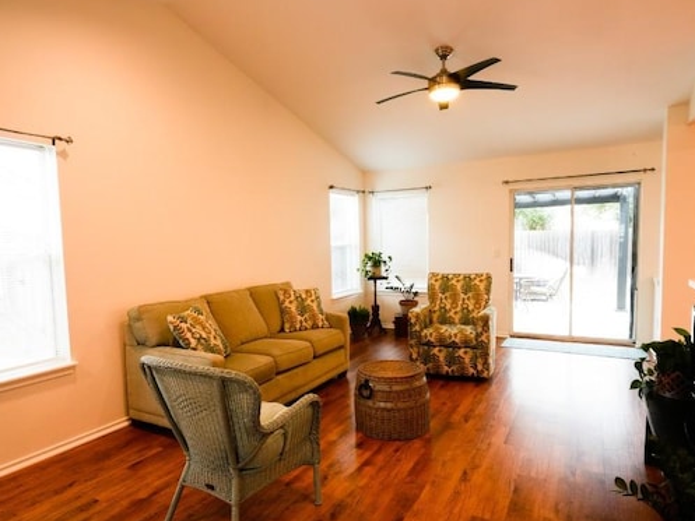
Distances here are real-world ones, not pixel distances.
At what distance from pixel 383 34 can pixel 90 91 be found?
2.17 metres

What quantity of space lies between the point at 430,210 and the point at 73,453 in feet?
15.5

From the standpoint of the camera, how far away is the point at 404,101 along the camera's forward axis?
15.1 feet

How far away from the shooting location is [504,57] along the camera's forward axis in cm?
365

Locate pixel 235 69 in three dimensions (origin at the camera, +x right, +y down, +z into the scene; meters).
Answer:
(-1.05, -1.82, 4.42)

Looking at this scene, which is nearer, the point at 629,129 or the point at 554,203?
the point at 629,129

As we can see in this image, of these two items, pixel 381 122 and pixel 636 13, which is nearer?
pixel 636 13

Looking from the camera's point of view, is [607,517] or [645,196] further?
[645,196]

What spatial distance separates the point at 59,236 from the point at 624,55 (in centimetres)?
428

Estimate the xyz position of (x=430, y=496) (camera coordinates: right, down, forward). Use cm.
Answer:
(43, 123, 225)

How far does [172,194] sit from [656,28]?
382 centimetres

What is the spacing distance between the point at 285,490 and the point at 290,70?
363 cm

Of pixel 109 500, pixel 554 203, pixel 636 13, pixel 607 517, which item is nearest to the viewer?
pixel 607 517

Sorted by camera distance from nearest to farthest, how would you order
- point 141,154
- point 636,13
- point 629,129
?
point 636,13
point 141,154
point 629,129

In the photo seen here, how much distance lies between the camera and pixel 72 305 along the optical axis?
3.11 meters

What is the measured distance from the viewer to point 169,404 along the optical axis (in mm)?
1972

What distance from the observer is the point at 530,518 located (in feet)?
6.62

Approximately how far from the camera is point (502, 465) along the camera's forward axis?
2520mm

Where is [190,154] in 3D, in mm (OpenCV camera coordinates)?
(-1324, -901, 3962)

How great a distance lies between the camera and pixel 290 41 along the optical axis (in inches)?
154

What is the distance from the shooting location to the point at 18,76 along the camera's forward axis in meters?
2.89

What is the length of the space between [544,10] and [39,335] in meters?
4.03

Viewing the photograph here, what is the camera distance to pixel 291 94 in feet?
15.7
